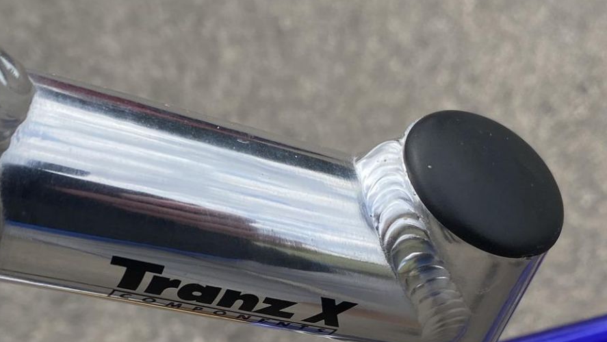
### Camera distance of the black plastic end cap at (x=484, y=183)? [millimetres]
About 317 millimetres.

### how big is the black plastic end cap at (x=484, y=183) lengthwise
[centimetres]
About 3 centimetres.

